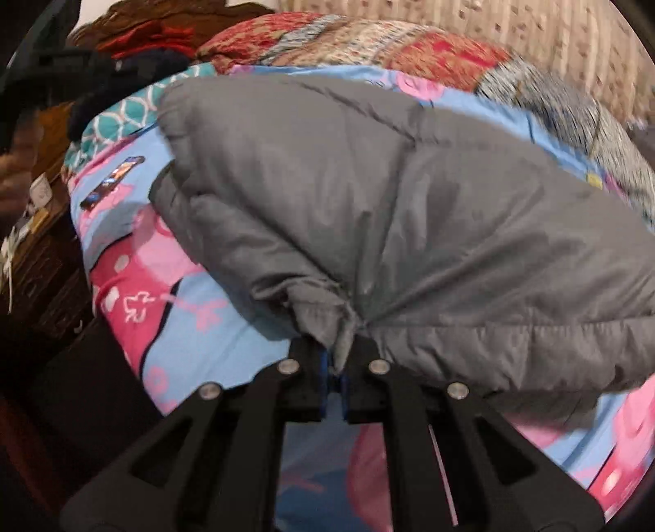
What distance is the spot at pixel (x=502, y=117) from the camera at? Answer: 37.1 cm.
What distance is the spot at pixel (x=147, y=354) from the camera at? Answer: 14.4 cm.
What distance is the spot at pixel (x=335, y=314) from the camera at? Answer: 10.2 cm.
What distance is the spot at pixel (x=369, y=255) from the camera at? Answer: 11.5 cm.
